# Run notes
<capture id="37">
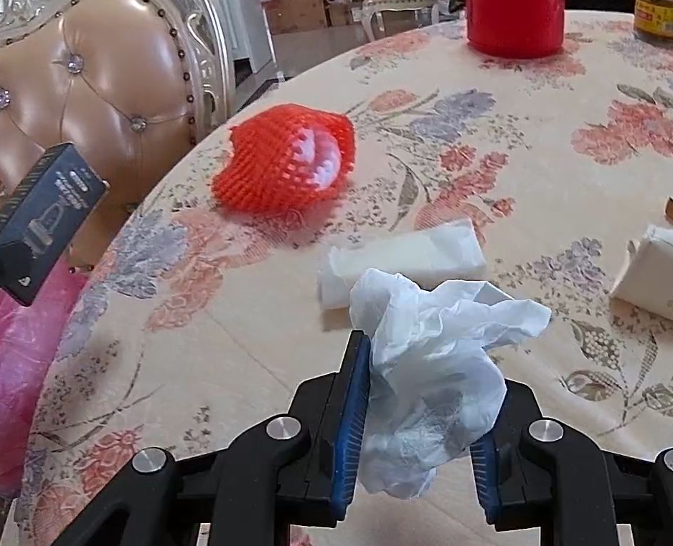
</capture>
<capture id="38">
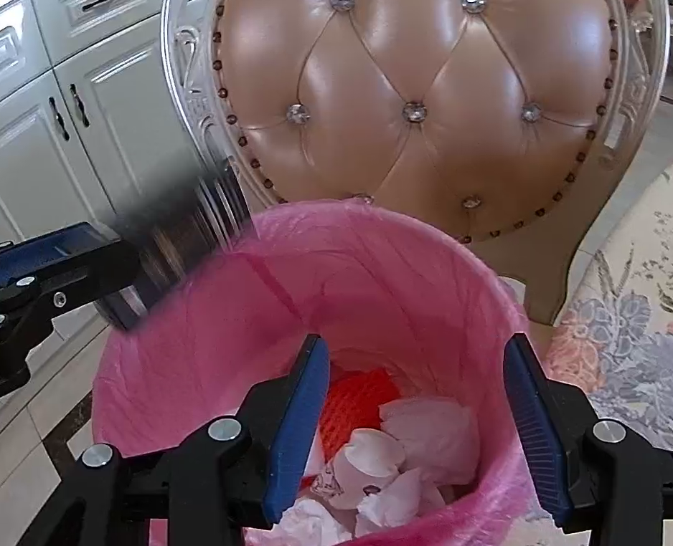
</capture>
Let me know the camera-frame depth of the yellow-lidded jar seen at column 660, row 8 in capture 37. 44.8 centimeters.
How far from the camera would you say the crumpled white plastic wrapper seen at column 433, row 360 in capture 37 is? 9.3 centimeters.
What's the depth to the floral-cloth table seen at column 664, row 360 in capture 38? 20.8 centimeters.
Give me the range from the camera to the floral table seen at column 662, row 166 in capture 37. 29.1 centimeters.
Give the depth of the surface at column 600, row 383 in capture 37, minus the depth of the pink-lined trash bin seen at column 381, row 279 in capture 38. -12.4 centimeters.
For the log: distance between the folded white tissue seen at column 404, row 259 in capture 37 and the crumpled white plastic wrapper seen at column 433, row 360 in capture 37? 15.4 centimeters.
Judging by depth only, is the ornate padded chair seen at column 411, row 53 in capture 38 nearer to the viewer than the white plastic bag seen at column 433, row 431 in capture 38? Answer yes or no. No.
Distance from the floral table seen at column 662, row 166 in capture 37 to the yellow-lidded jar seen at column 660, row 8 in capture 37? 40.9 centimeters.
